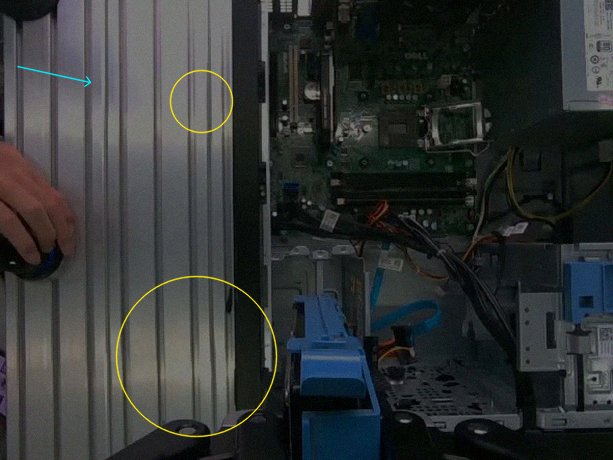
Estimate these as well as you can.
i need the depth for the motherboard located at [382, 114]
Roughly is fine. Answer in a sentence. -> Looking through the camera, the motherboard located at [382, 114] is about 463 millimetres away.
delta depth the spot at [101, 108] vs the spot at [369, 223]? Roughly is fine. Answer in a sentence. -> Compared with the spot at [369, 223], the spot at [101, 108] is farther from the lens by 67 millimetres.
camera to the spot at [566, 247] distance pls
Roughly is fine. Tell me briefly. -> The spot at [566, 247] sits 322 millimetres from the camera.
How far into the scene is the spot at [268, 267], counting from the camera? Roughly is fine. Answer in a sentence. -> The camera sees the spot at [268, 267] at a depth of 306 millimetres.
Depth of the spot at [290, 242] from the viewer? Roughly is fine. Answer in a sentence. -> The spot at [290, 242] lies at roughly 466 millimetres from the camera.
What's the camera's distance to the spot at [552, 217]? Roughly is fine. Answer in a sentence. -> The z-distance from the camera to the spot at [552, 217] is 425 millimetres.
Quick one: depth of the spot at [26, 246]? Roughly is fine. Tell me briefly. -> The spot at [26, 246] is at a depth of 398 millimetres.
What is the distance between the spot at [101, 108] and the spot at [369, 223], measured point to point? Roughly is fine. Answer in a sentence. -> Going straight from the spot at [101, 108] to the spot at [369, 223] covers 332 millimetres.
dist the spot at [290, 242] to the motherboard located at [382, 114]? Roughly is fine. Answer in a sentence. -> The estimated distance from the motherboard located at [382, 114] to the spot at [290, 242] is 176 millimetres.
